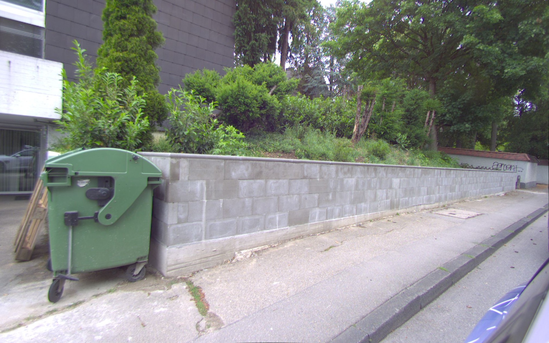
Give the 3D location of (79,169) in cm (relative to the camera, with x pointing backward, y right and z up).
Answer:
(-265, -178, -1)

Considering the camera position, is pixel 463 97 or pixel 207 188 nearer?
pixel 207 188

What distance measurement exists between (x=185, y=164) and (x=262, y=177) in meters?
1.21

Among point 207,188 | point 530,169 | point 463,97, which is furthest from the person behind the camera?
point 530,169

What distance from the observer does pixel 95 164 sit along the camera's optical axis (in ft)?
8.94

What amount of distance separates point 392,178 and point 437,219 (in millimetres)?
1363

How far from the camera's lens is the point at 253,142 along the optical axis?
681 centimetres

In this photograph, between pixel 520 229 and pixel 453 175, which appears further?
pixel 453 175

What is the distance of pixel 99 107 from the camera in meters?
4.70

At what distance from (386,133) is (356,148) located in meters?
3.19

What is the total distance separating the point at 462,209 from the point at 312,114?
5484mm

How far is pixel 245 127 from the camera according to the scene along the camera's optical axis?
7.15 meters

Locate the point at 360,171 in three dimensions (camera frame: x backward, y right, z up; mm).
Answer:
(-5891, 1858, -54)

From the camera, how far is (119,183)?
9.39 feet

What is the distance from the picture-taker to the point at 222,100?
255 inches

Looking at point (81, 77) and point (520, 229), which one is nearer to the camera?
point (81, 77)

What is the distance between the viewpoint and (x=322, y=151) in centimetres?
680

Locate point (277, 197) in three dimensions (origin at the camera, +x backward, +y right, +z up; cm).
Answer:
(-443, 11, -44)

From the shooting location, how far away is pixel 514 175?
53.8 feet

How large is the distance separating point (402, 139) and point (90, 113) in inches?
489

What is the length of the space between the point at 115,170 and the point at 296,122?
286 inches

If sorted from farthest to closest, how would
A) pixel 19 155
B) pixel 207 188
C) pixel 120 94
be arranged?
pixel 19 155
pixel 120 94
pixel 207 188

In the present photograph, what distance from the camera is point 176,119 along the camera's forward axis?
508 centimetres
